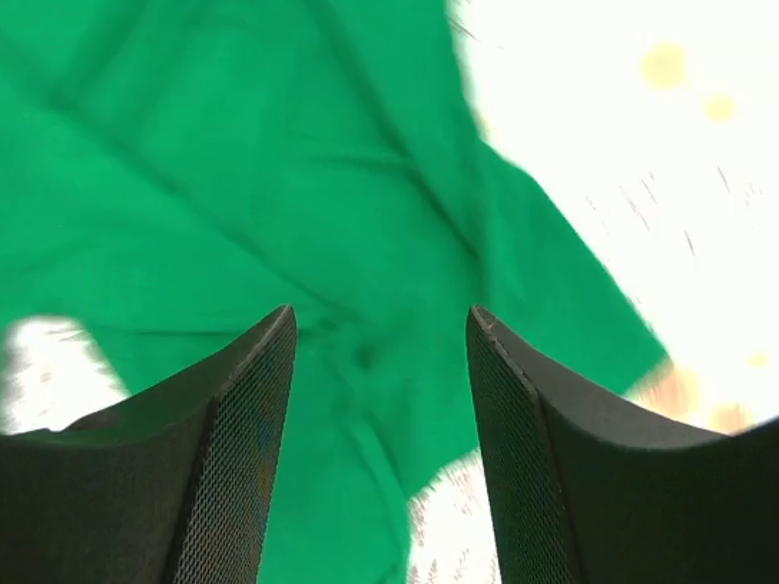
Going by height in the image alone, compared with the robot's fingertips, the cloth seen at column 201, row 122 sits higher.
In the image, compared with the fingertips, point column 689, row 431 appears lower.
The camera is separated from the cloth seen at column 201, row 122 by 28.4 centimetres.
